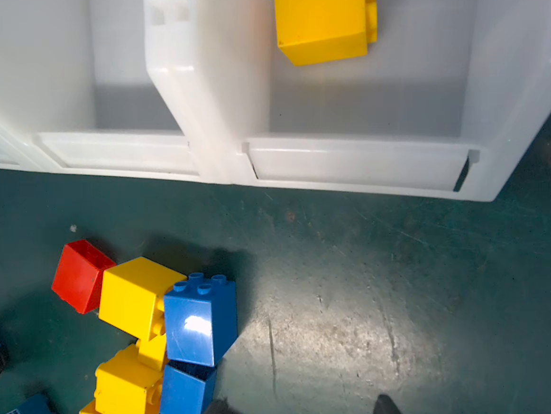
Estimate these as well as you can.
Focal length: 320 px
Scanning upward from the bottom edge of the image, which of the blue lego at [202, 313] or the yellow lego at [325, 3] do you hit first?
A: the yellow lego
B: the blue lego
Answer:
B: the blue lego
If the picture were flipped upside down, would the yellow lego at [325, 3] be above the blue lego at [202, 313]?
A: no
B: yes
Answer:
A: no
Copying the photo's arrangement of the yellow lego at [325, 3] and the blue lego at [202, 313] onto a shelf, which side would the blue lego at [202, 313] occupy, left or right?
A: right
B: left
Answer:
B: left
After turning this image a quarter turn clockwise, is the blue lego at [202, 313] above or below the yellow lego at [325, 3]?
A: below
B: above
Answer:
B: above
